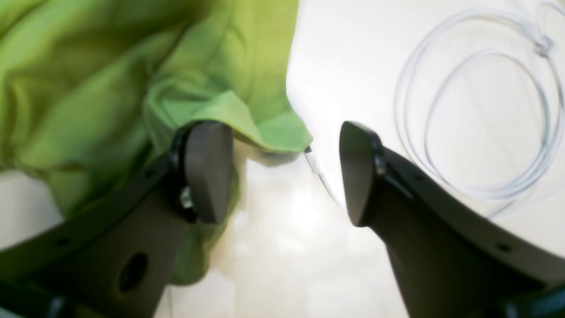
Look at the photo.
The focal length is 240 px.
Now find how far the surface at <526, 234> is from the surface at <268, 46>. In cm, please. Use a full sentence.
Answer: Measured in 3D, the distance from the surface at <268, 46> to the surface at <526, 234> is 32.3 cm.
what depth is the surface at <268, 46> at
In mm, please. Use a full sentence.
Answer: The z-distance from the camera to the surface at <268, 46> is 198 mm.
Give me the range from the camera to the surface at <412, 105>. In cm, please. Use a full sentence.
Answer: In camera coordinates, the surface at <412, 105> has a depth of 22.1 cm.
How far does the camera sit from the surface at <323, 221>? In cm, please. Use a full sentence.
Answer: Looking through the camera, the surface at <323, 221> is about 22.1 cm away.
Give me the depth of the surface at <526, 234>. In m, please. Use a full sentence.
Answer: The z-distance from the camera to the surface at <526, 234> is 0.250 m.
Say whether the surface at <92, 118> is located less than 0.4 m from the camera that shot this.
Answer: Yes
